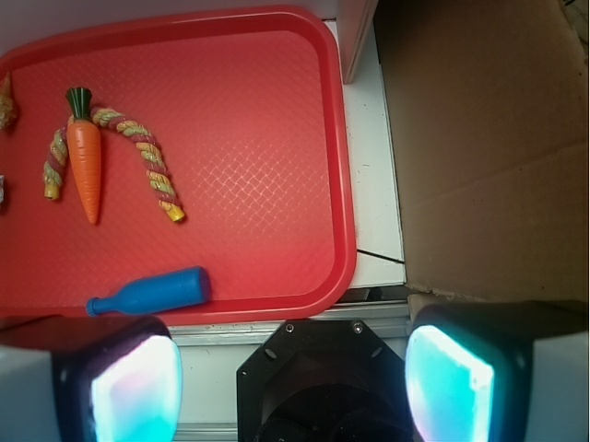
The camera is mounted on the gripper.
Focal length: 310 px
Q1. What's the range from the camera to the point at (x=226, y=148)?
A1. approximately 28.7 cm

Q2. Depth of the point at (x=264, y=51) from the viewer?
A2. approximately 29.4 cm

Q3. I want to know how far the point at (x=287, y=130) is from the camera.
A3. approximately 28.8 cm

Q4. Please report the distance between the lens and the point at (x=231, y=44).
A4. approximately 29.6 cm

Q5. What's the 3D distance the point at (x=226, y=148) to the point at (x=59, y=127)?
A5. approximately 17.5 cm

